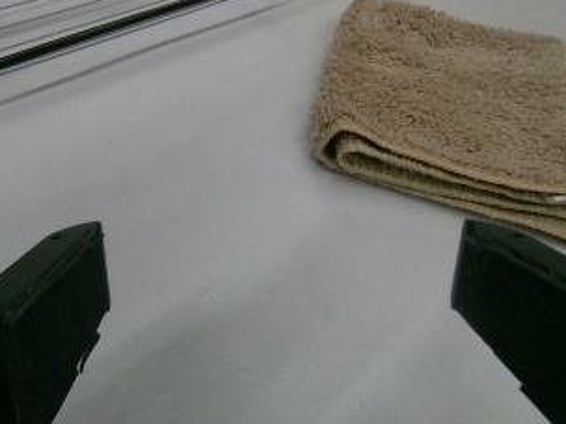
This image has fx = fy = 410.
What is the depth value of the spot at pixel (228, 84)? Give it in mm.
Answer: The spot at pixel (228, 84) sits about 204 millimetres away.
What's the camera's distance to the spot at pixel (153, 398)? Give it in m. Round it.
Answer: Its depth is about 0.12 metres.
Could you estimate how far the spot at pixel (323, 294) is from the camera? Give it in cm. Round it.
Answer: 15 centimetres.
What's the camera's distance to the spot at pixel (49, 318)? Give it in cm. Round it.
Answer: 6 centimetres from the camera.
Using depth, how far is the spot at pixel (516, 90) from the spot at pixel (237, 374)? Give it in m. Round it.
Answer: I'd say 0.19 metres.
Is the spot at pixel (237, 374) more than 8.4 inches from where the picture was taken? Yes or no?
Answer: No
